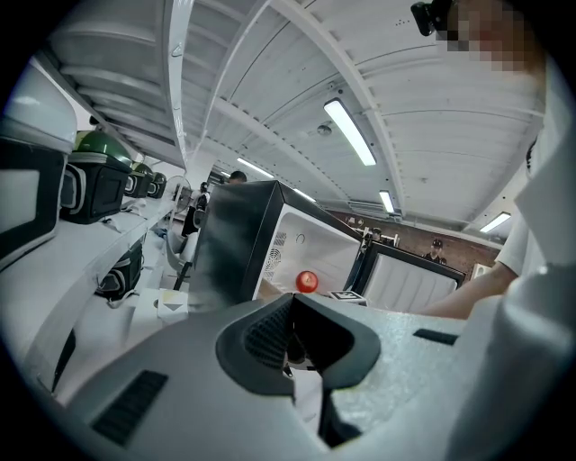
the surface at x=390, y=148 depth - 1.51 metres
the surface at x=377, y=189 distance from lens - 3.07 metres
the surface at x=314, y=119-the surface at x=196, y=164 closer to camera - the surface at x=314, y=119
which nearer the surface at x=328, y=143 or the surface at x=309, y=185 - the surface at x=328, y=143
the surface at x=337, y=182 depth estimate - 3.67 metres
